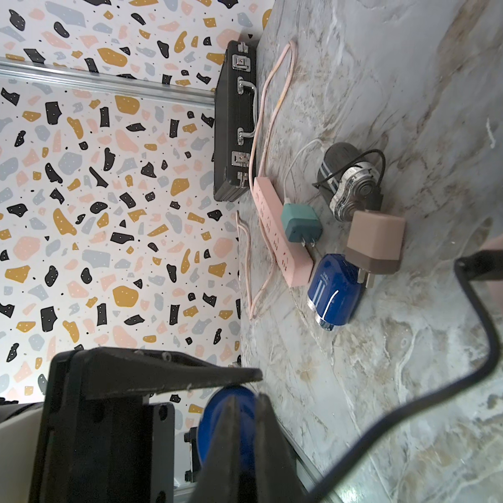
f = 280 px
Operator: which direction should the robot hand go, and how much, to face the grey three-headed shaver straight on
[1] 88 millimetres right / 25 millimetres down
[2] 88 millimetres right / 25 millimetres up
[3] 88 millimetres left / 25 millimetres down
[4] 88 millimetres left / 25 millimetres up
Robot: [2] 88 millimetres right / 25 millimetres up
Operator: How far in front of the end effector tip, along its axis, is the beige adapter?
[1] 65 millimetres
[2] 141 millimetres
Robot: [2] 141 millimetres
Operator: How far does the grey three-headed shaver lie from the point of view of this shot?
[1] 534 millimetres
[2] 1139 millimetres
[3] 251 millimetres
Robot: [3] 251 millimetres
